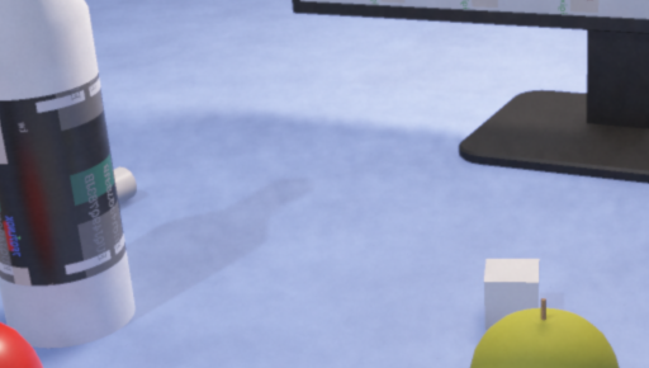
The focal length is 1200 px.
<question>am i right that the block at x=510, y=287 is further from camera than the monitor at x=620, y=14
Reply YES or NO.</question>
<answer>NO</answer>
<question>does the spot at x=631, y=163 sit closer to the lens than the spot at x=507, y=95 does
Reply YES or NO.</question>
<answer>YES</answer>
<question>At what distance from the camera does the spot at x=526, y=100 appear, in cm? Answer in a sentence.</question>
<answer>From the viewpoint of this photo, the spot at x=526, y=100 is 102.8 centimeters away.</answer>
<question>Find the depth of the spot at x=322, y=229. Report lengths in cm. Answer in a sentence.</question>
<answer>From the lens, the spot at x=322, y=229 is about 82.9 centimeters away.</answer>
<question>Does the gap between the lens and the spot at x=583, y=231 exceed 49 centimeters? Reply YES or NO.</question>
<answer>YES</answer>
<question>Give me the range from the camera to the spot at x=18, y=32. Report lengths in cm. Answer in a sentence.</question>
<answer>From the viewpoint of this photo, the spot at x=18, y=32 is 63.2 centimeters away.</answer>
